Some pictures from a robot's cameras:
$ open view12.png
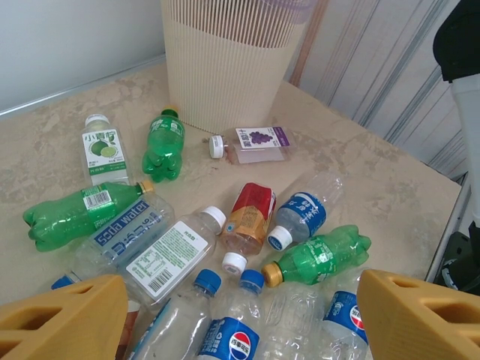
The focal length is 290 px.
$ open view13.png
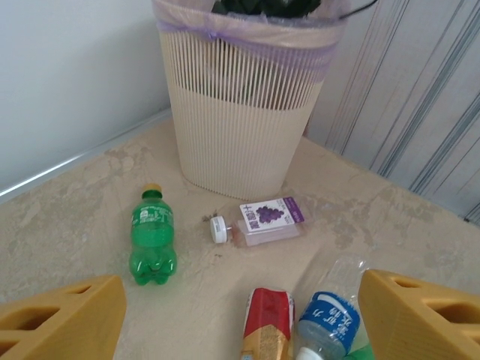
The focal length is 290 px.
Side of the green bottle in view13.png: left.
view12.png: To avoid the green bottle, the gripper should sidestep left.
